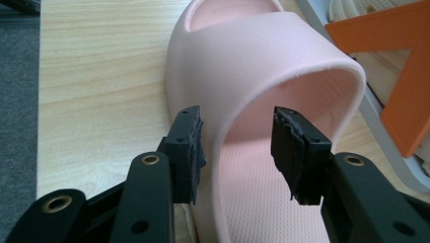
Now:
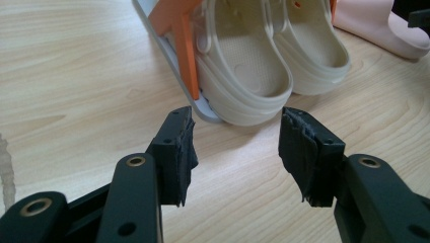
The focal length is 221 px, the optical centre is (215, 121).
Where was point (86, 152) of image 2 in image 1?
[274, 219]
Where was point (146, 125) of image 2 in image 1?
hidden
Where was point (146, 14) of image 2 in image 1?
[320, 20]
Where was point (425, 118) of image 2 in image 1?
out of view
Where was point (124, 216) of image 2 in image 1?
on the gripper
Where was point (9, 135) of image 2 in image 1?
hidden
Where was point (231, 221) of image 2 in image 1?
out of view
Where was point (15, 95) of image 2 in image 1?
hidden
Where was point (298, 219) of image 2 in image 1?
out of view
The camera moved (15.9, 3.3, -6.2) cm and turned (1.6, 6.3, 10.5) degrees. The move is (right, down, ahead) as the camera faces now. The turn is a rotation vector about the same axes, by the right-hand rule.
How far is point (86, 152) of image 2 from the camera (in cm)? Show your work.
Same point in image 1: (274, 219)
Lens distortion: small
Without the rotation = (274, 219) rotated by (-1.6, -6.3, -10.5) degrees = (266, 214)
Disparity in x = 266 - 86 = 180 px
Pixels from centre = 266 - 215 = 51 px
Depth = (focal length × move right - pixels from centre × move ahead) / disparity = (221 × 15.9 - 51 × (-6.2)) / 180 = (3513.9 - (-316.2)) / 180 = 3830.1 / 180 = 21.3 cm
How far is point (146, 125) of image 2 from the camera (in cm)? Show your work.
Same point in image 1: hidden, so can't triangulate
Depth by eye ≈ 23.9 cm
